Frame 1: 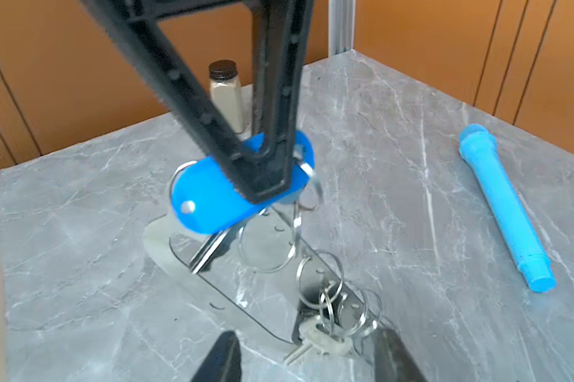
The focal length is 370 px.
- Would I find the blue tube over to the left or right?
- Right.
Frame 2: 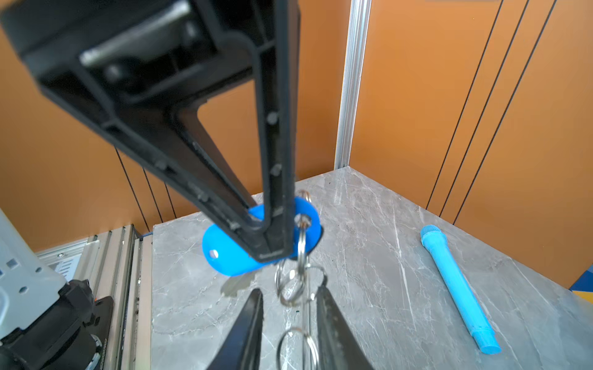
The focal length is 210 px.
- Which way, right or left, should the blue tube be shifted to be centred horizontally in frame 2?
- Left.
